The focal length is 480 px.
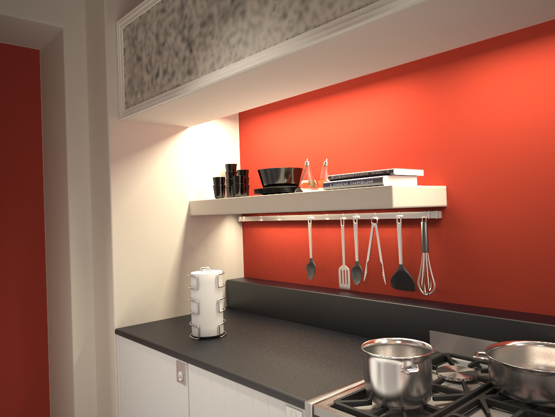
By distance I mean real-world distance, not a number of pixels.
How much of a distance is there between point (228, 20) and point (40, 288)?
2.00 metres

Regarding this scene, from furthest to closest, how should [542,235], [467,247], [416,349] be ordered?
1. [467,247]
2. [542,235]
3. [416,349]

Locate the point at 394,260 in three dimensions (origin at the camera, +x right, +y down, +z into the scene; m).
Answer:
(0.52, 0.24, 2.15)

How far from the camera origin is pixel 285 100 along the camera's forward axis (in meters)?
2.66

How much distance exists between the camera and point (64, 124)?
101 inches

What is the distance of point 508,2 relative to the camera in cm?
121

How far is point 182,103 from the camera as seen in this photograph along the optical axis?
7.08ft

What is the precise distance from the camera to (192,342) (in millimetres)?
2098

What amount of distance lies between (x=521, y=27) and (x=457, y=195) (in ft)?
2.34

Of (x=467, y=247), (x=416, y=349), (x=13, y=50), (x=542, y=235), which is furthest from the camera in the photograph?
(x=13, y=50)

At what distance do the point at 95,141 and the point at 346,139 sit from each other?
132 centimetres

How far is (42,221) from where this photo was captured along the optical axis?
9.39ft

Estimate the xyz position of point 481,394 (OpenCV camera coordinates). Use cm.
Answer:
(59, 54, 139)

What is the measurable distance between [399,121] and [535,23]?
2.64 feet

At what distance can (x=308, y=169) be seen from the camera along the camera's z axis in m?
2.21

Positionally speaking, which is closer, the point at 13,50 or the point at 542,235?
the point at 542,235

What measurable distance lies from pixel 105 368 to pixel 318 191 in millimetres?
1503

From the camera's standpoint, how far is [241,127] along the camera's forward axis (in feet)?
9.71

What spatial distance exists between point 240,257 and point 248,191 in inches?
18.3

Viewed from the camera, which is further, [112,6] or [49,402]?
[49,402]

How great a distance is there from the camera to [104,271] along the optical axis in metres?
2.50

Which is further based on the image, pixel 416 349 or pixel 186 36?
pixel 186 36

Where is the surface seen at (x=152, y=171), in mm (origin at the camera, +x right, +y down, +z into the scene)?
(-674, -184, 2583)
